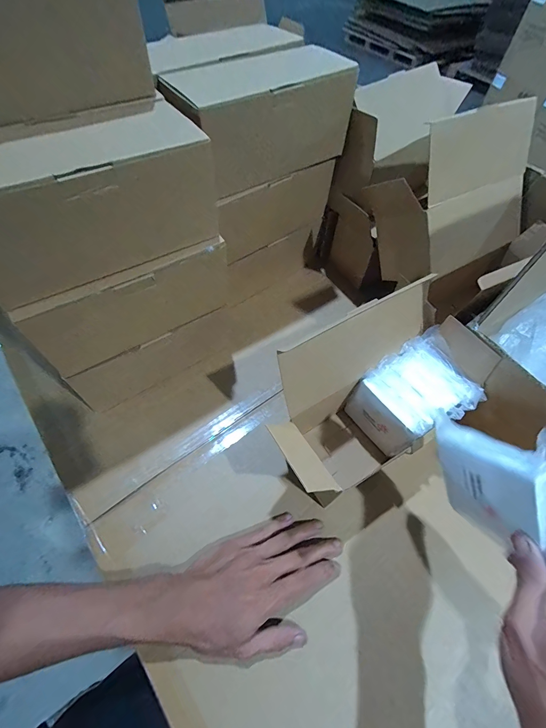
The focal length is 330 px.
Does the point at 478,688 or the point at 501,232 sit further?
the point at 501,232

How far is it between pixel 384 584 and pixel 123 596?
0.887 feet

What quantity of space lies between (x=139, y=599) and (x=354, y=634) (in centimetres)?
21.6

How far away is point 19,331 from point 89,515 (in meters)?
0.22

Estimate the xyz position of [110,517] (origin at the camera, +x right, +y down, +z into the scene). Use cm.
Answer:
(-18.7, 17.7, 37.4)

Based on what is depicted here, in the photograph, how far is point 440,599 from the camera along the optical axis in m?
0.35

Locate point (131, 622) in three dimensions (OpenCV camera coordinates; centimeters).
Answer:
(-12.6, 23.0, 28.9)

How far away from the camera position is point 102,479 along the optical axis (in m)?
0.40

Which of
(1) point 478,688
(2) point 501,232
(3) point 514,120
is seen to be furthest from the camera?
(2) point 501,232

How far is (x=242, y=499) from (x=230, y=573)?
0.09 m

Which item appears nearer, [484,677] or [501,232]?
[484,677]

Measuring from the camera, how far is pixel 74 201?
0.827 feet

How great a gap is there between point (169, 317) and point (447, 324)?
0.33 meters

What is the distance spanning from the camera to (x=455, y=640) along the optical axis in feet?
1.09

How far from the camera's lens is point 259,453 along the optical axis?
42.7cm

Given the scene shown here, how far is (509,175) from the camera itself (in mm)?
467

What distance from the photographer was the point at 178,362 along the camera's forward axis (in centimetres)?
46.7

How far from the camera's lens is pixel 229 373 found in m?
0.48

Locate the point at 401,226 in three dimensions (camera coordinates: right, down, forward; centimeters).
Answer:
(17.5, -18.6, 44.2)

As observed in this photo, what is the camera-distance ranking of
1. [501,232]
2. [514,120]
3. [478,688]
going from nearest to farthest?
[478,688]
[514,120]
[501,232]

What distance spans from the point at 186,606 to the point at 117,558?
104mm

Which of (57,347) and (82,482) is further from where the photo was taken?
(82,482)

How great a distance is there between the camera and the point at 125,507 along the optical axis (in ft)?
1.25
